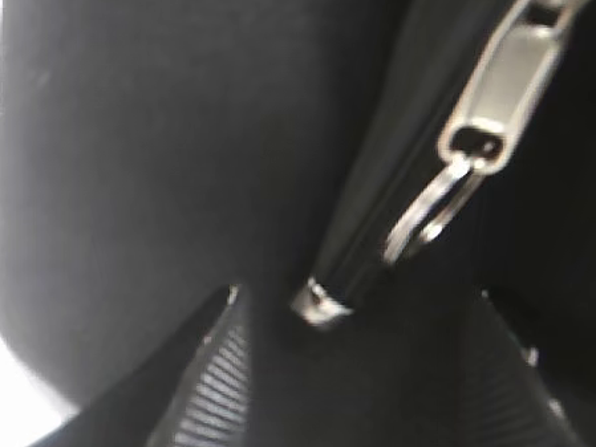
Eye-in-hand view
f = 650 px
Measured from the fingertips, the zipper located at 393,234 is 2.5 cm away.
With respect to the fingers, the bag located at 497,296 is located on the right.
